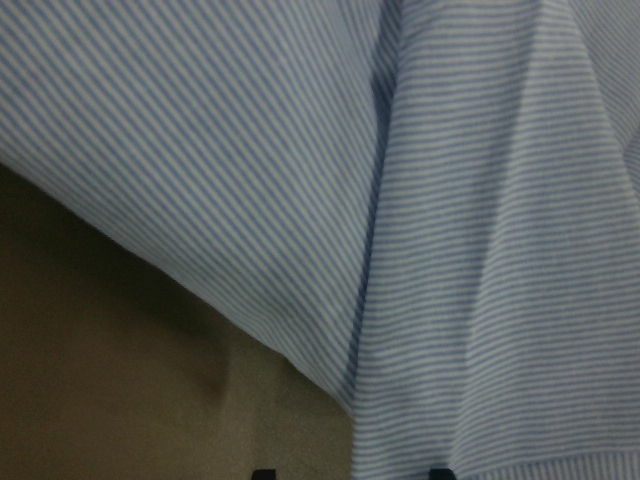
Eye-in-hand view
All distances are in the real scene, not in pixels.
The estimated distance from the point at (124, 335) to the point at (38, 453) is 46 millimetres.
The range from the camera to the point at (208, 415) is 167 millimetres.
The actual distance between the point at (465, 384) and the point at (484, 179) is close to 65 millimetres.
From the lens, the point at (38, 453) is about 149 millimetres away.
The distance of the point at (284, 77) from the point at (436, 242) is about 67 millimetres.
